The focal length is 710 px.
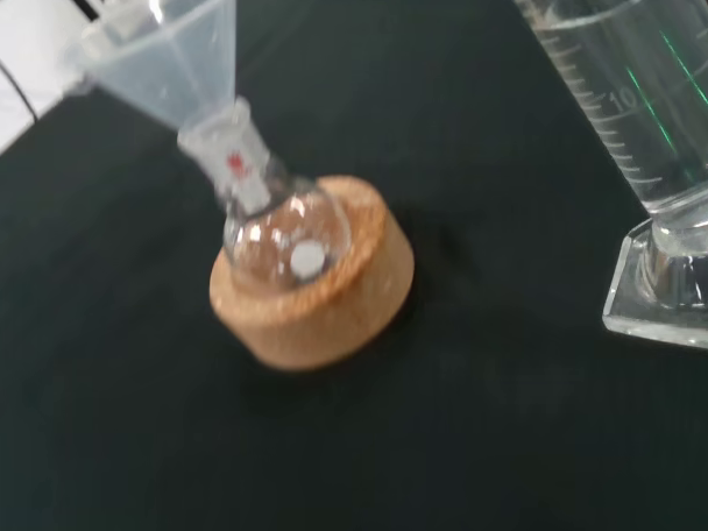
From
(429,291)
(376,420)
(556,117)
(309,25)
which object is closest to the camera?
(376,420)

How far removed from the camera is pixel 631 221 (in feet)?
0.837

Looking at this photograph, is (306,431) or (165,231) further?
(165,231)

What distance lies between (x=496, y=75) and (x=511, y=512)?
0.231m

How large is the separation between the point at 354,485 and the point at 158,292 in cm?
17.3

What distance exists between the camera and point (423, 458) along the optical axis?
22.7 cm

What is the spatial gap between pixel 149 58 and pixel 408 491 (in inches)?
6.02

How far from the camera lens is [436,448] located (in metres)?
0.227

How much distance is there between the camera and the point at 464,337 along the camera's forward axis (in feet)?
0.829

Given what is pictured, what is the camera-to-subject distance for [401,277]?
0.902ft

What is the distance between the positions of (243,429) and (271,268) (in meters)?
0.063

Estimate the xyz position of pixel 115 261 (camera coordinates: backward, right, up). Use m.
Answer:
(-0.402, -0.134, 0.002)

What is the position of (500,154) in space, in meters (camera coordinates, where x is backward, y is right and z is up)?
(-0.314, 0.064, 0.049)

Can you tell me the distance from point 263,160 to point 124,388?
0.134 meters

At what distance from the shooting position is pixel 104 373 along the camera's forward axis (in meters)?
0.335

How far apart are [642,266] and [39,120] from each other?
1.864 ft

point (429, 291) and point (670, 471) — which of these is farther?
point (429, 291)

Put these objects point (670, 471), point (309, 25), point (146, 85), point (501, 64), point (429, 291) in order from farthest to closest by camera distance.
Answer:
1. point (309, 25)
2. point (501, 64)
3. point (429, 291)
4. point (146, 85)
5. point (670, 471)

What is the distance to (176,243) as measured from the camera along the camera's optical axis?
1.269ft

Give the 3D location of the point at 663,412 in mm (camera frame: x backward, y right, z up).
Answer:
(-203, 87, -42)

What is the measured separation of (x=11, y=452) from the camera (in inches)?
12.77

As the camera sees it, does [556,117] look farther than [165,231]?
No

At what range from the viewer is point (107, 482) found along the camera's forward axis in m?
0.283
